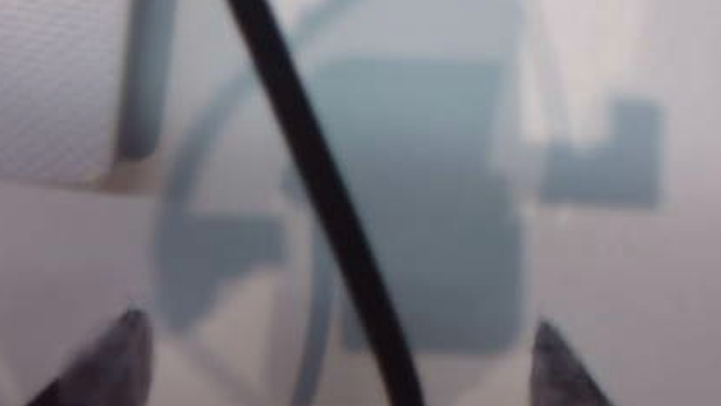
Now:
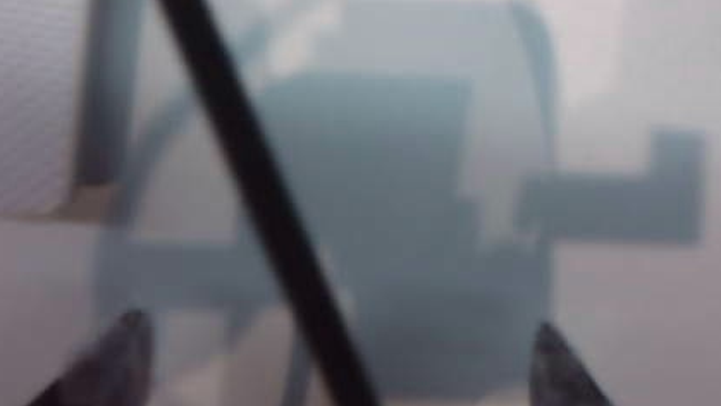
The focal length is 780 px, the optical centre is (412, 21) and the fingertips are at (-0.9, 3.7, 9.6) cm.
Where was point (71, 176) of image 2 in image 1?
[112, 149]
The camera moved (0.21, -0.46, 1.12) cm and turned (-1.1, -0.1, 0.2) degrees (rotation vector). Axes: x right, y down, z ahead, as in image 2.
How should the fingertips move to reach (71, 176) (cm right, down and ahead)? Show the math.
Match in image 1: (112, 149)
Lens distortion: small
With the camera's turn undone = (112, 149) rotated by (1.1, 0.1, -0.2) degrees = (115, 135)
Parallax in x = 115 - 71 = 44 px
Pixels from centre = 115 - 412 = -297 px
Depth = (focal length × move right - pixels from centre × move ahead) / parallax = (780 × 0.21 - (-297) × 1.12) / 44 = (163.8 - (-332.64)) / 44 = 496.44 / 44 = 11.3 cm
Right of the camera = (x - centre x) × depth / focal length = (71 - 412) × 11.3 / 780 = -4.9 cm
Down from the camera = (y - centre y) × depth / focal length = (176 - 21) × 11.3 / 780 = 2.2 cm
Offset = (right, down, depth) - fingertips = (-4.9, 2.2, 11.3) - (-0.9, 3.7, 9.6) = (-4.0, -1.5, 1.7) cm
Between the fingers? no
